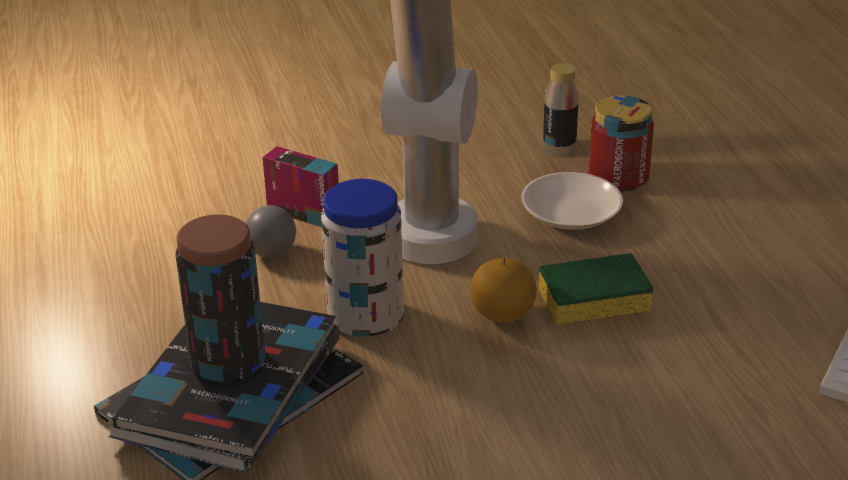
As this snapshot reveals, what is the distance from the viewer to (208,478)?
1277 millimetres

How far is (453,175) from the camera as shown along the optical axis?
1.530 meters

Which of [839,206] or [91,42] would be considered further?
[91,42]

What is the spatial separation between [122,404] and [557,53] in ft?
3.016

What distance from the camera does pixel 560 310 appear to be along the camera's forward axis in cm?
145.1

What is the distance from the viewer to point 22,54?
2024mm

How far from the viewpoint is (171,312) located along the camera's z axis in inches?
58.74

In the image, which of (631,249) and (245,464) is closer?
(245,464)

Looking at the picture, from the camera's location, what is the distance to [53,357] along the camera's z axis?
4.692 feet

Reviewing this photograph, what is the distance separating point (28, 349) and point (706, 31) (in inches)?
43.97

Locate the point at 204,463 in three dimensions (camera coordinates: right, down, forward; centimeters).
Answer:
(-20.3, 20.7, 128.0)

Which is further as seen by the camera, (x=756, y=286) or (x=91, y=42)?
(x=91, y=42)

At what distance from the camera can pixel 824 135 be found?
5.873ft

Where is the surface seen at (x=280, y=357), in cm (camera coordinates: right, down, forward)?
(-14.1, 11.6, 136.2)

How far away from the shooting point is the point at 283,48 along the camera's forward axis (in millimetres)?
2027

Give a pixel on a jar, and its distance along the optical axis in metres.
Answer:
(220, 297), 1.268 metres

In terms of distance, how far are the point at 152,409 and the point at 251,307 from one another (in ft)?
0.441

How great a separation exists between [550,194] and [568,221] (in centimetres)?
5.8
